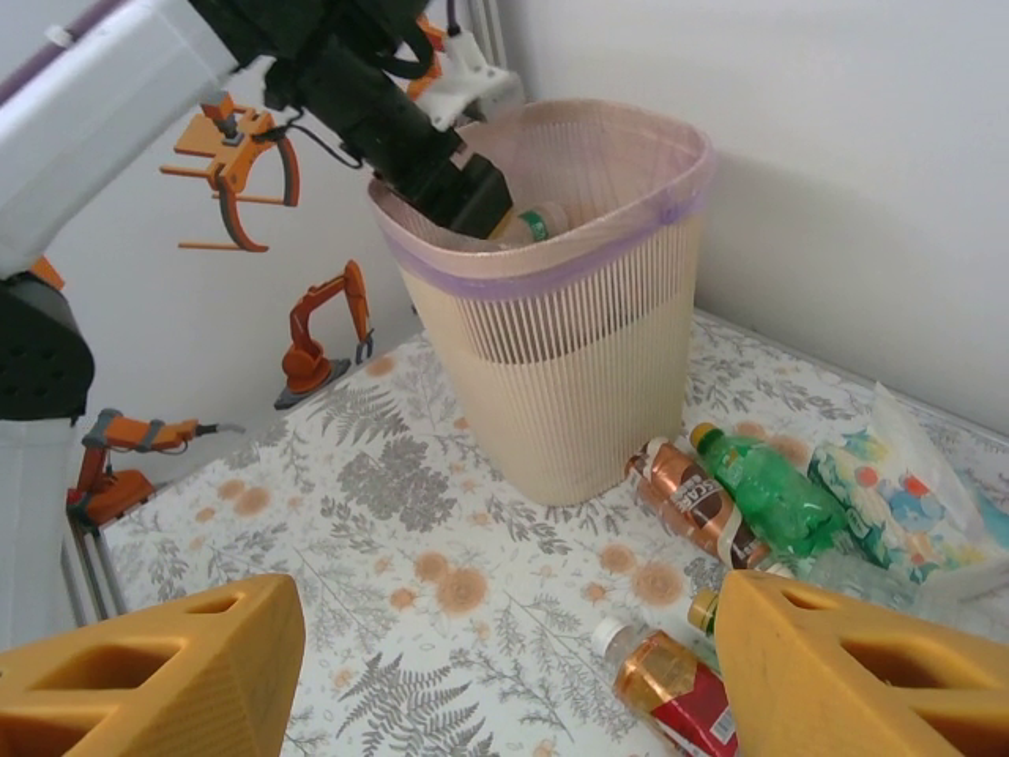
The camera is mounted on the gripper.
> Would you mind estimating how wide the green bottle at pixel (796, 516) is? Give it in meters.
0.061 m
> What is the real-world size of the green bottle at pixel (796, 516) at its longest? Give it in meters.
0.159 m
